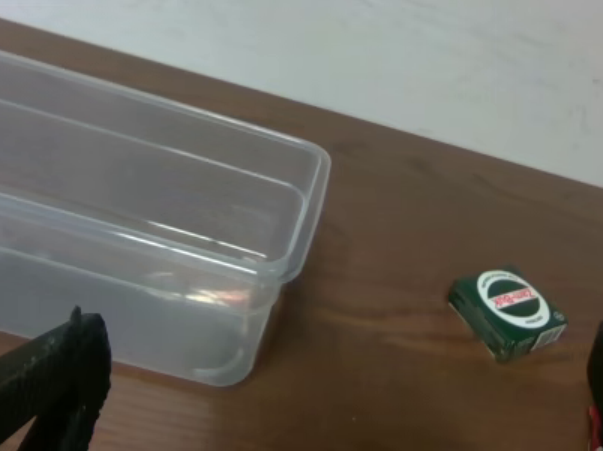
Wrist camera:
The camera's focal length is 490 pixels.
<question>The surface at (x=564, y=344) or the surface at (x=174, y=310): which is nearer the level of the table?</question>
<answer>It's the surface at (x=564, y=344).</answer>
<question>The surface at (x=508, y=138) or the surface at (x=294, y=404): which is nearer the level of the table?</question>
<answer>The surface at (x=294, y=404) is lower.</answer>
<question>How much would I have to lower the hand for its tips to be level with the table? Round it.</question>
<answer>The tips are 0.17 m up.</answer>
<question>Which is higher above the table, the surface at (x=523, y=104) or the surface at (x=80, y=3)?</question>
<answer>It's the surface at (x=523, y=104).</answer>
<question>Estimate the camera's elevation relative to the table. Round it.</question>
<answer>It's 0.24 m up.</answer>
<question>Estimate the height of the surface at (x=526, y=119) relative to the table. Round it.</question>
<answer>Its height is 0.06 m.</answer>
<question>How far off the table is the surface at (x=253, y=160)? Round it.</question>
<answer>Its height is 0.08 m.</answer>
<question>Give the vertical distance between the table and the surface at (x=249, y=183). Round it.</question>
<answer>Its height is 0.06 m.</answer>
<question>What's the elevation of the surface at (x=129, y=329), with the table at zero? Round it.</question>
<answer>It's 0.03 m up.</answer>
